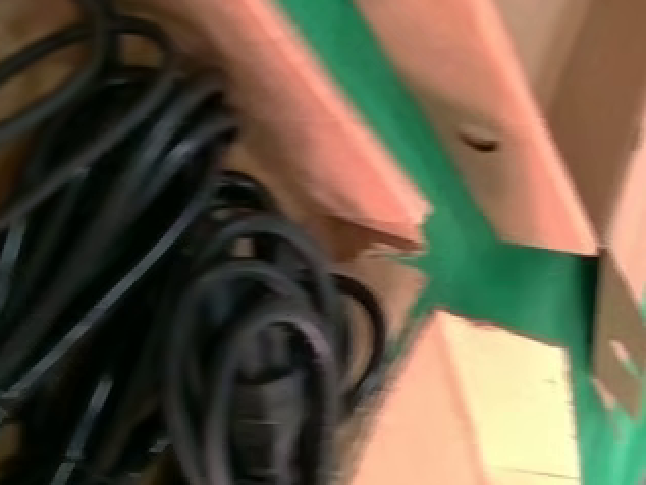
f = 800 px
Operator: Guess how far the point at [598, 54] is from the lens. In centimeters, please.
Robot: 44.3
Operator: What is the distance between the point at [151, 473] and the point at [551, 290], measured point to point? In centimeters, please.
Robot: 29.0
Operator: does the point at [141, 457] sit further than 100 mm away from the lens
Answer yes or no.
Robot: Yes
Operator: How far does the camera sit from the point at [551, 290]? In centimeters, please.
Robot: 45.7
